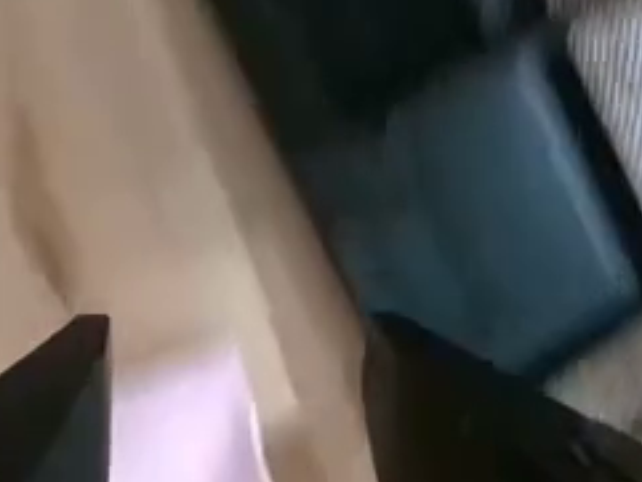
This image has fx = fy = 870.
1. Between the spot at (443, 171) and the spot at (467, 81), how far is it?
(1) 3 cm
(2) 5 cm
(1)
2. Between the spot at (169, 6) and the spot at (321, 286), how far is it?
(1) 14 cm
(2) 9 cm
(2)
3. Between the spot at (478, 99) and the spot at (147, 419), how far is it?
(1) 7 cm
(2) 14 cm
(2)
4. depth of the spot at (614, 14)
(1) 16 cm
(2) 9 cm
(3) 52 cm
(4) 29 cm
(4)
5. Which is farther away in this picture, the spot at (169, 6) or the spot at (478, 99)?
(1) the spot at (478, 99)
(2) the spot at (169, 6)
(1)
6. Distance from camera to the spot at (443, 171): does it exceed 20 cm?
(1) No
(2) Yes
(2)
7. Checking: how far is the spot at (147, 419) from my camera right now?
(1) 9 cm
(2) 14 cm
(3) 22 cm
(3)
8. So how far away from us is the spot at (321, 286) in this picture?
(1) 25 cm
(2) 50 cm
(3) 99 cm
(1)
